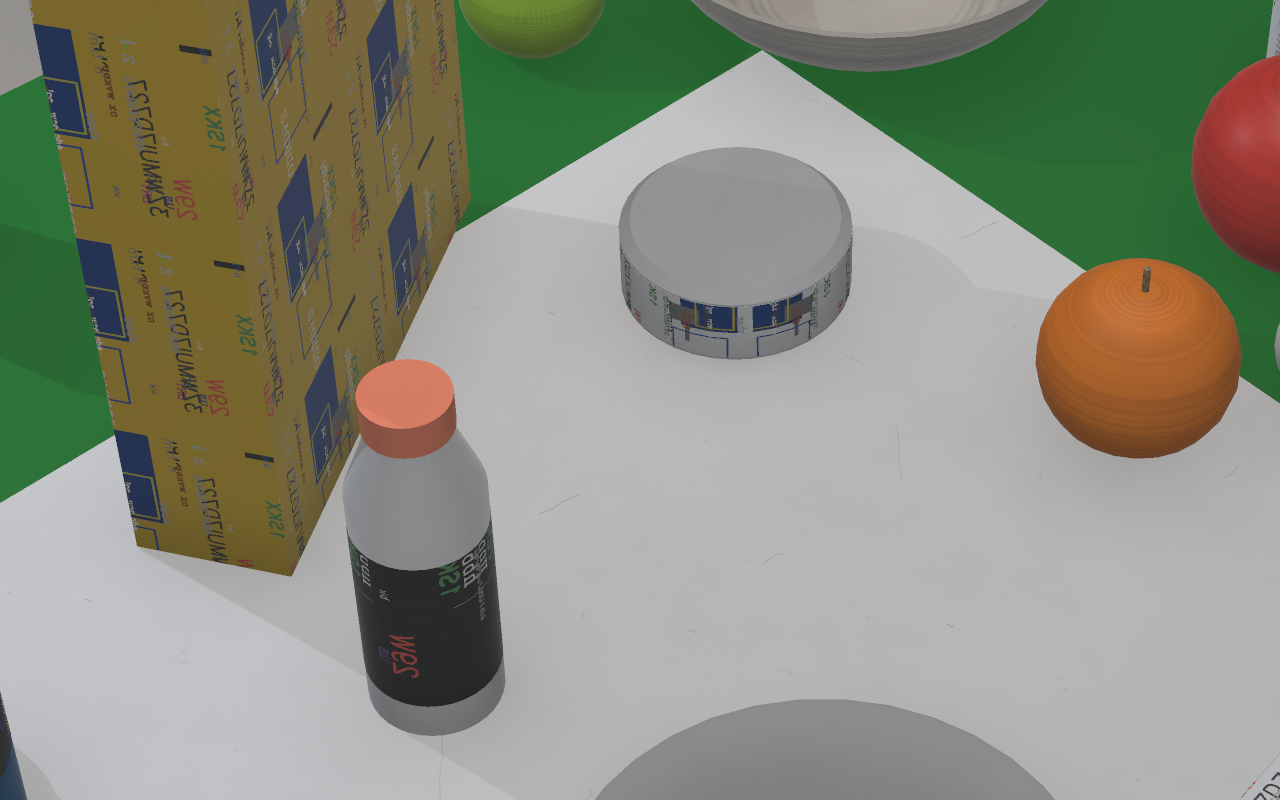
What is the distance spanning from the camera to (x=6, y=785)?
1066 millimetres

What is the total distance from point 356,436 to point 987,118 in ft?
0.950

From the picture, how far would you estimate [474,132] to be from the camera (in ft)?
4.372

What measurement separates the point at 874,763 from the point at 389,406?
0.197 metres

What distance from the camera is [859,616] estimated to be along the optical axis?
1.150 meters

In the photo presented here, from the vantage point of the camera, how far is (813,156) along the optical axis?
1.316 meters

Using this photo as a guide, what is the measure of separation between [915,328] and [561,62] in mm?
205

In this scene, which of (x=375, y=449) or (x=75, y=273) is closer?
(x=375, y=449)

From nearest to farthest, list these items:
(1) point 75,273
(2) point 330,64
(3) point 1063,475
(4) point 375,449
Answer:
(4) point 375,449 → (2) point 330,64 → (3) point 1063,475 → (1) point 75,273

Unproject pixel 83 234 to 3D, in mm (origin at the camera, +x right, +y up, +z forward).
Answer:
(-175, 52, 1077)

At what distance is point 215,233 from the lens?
1.060 meters

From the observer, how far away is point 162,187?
1.052m

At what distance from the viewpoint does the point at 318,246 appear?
3.723 ft

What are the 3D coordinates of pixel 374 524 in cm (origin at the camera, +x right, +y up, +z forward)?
(-8.2, -3.8, 105.3)

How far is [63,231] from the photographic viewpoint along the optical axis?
129.9cm

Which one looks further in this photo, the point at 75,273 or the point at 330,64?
the point at 75,273

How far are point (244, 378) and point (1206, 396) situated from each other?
32.5 cm

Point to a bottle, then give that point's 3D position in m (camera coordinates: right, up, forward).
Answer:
(422, 555), at (-0.067, -0.048, 1.057)
